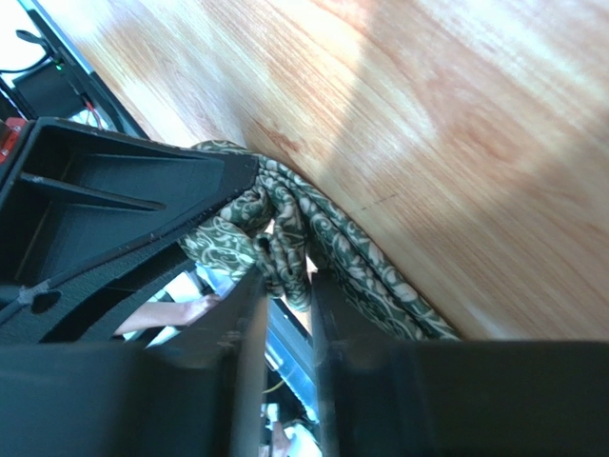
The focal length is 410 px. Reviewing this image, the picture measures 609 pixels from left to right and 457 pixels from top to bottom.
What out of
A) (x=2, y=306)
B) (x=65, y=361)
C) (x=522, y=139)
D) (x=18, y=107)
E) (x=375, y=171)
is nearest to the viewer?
(x=65, y=361)

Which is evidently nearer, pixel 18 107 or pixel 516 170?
pixel 516 170

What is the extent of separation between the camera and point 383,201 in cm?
10.3

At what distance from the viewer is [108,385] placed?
0.036 meters

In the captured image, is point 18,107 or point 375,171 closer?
point 375,171

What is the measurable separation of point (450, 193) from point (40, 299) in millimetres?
122

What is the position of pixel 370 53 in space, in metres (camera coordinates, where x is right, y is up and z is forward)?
(0.012, 0.032, 0.074)

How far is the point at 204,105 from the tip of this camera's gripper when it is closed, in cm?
8.3

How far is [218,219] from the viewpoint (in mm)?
135

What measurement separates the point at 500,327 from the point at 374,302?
1.39 inches

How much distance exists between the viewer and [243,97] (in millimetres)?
134

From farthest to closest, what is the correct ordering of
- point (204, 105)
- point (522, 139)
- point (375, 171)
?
point (204, 105)
point (375, 171)
point (522, 139)

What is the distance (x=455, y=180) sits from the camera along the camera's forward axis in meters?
0.077

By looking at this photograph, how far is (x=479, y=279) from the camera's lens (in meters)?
0.091

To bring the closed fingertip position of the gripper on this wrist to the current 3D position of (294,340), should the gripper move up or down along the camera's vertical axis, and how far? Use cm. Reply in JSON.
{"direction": "down", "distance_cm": 8.2}

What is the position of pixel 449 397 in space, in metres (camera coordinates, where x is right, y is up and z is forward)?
(0.012, -0.014, 0.035)

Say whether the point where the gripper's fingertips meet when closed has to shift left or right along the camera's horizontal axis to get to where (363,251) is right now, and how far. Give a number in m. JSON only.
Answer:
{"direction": "right", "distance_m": 0.022}

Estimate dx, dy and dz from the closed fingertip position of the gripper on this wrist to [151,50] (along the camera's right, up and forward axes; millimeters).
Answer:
(-66, 99, 38)

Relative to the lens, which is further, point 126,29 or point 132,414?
point 126,29

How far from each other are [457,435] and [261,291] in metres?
0.092

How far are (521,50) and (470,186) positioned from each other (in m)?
0.027

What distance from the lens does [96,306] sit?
0.485ft

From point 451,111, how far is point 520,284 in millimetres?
37

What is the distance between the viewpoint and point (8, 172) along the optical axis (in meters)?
0.132

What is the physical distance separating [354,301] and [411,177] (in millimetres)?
51

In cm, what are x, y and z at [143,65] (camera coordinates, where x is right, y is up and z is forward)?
(-8.7, 8.8, 21.8)

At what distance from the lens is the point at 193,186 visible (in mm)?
141
